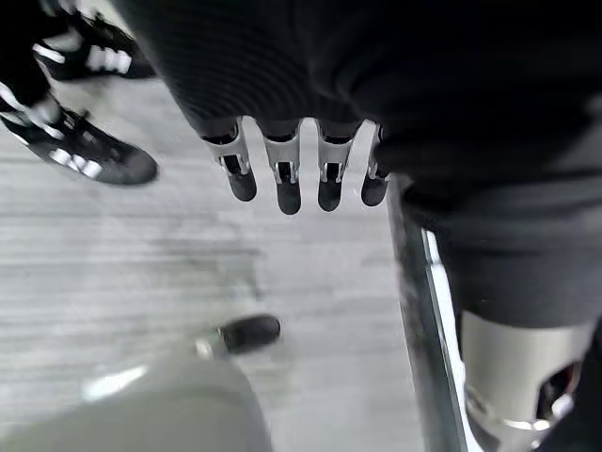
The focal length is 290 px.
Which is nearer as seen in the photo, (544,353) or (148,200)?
(544,353)

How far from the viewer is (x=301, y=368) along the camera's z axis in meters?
0.509

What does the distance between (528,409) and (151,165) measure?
0.611 meters

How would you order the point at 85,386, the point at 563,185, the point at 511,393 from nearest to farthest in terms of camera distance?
the point at 563,185 < the point at 511,393 < the point at 85,386

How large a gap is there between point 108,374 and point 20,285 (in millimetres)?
210

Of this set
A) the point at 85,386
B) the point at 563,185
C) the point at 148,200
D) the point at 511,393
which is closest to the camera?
the point at 563,185

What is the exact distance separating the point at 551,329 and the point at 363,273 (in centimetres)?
51.9

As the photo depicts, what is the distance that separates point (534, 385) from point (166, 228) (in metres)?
0.563

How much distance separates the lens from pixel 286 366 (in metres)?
0.504

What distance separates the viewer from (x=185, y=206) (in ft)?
1.813

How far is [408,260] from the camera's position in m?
0.598

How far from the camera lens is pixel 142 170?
0.533 meters

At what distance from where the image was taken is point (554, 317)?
2.41 inches

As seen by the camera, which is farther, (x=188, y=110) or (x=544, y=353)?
(x=188, y=110)

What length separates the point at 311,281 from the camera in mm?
556

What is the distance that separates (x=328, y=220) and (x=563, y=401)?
0.535 meters

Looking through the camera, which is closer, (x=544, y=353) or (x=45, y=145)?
(x=544, y=353)

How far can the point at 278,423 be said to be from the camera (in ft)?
1.573

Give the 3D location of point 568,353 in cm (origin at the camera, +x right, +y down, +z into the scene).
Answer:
(5.7, 2.4, 6.4)

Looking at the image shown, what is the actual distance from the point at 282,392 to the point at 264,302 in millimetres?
150

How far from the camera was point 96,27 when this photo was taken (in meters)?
0.516

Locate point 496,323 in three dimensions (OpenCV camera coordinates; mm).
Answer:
(44, 19, 69)

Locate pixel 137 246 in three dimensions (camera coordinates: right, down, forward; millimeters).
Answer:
(-298, 6, 519)
